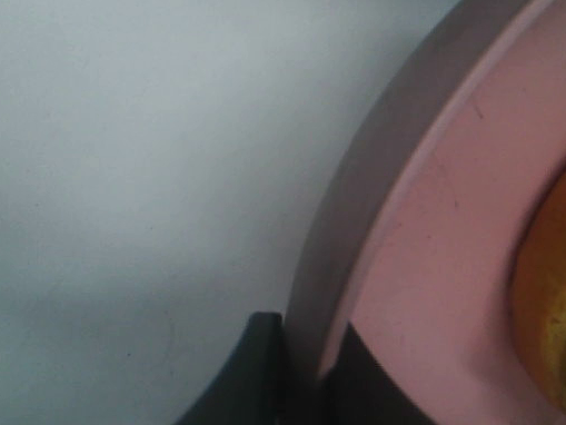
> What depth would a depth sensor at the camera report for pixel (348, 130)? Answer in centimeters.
Estimated at 22.9cm.
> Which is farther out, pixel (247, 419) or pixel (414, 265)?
Pixel (414, 265) is the more distant one.
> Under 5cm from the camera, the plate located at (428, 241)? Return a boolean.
False
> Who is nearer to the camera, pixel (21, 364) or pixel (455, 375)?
Looks like pixel (455, 375).
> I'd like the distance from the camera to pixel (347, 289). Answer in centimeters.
Close to 8.3cm.
